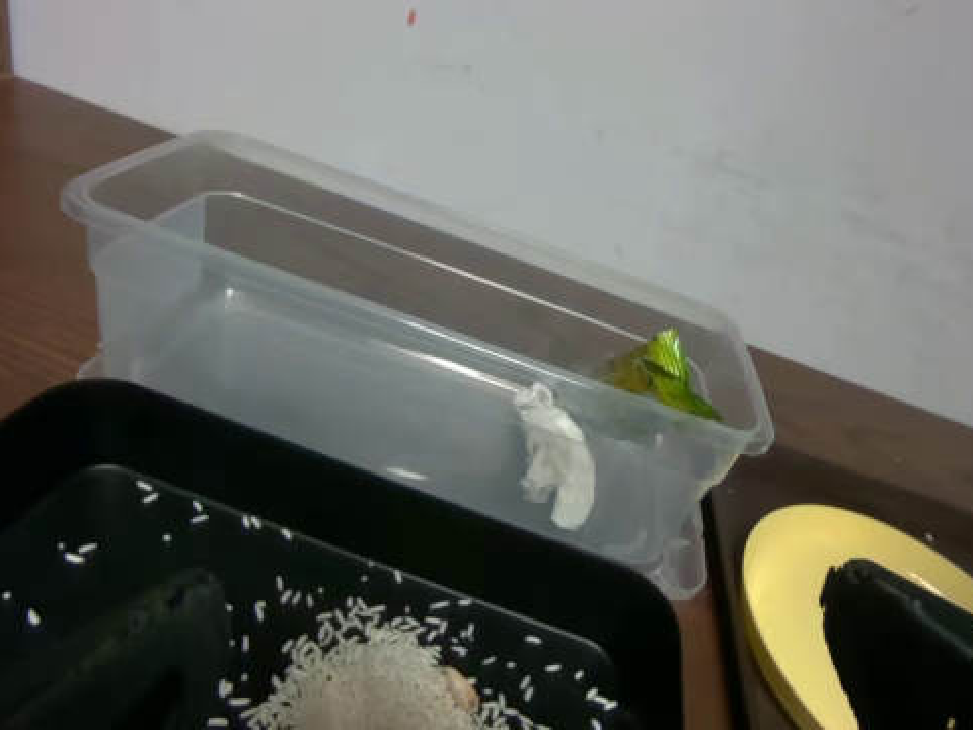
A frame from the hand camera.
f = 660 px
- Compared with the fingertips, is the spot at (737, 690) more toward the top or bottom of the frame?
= bottom
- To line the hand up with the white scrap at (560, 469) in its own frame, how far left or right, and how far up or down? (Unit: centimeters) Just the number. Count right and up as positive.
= (1.7, -10.1)
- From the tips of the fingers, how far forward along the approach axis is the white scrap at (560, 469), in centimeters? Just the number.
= 17.7
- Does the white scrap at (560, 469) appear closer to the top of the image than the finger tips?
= yes
